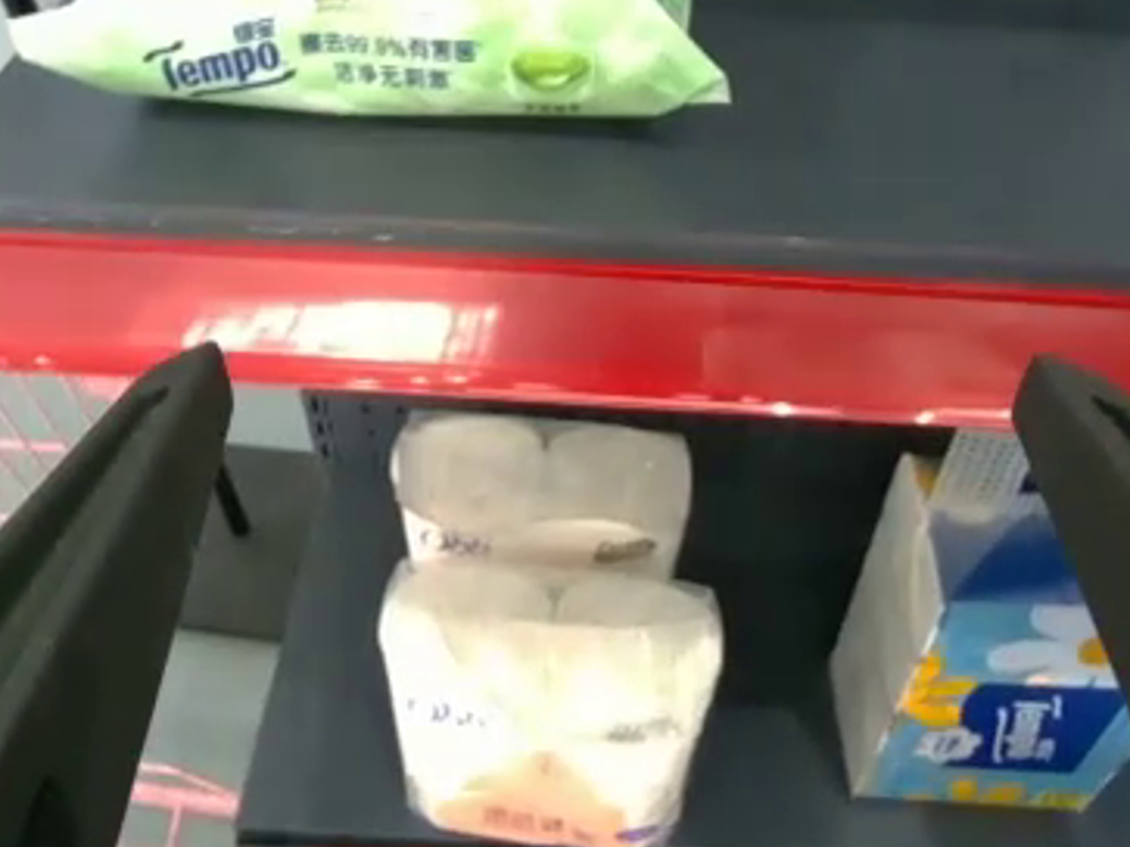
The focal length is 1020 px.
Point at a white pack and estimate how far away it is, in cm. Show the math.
Pixel: (549, 661)
Edge pixels: (391, 688), (701, 723)
Size in pixels = √((701 − 391)² + (723 − 688)²) = 312 px
Real size ≈ 14.7 cm
Distance = focal length × real size / size in pixels = 1020 × 14.7 / 312 = 48.1 cm
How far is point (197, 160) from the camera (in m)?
0.292
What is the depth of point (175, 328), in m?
0.276
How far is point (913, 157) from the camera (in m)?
0.293
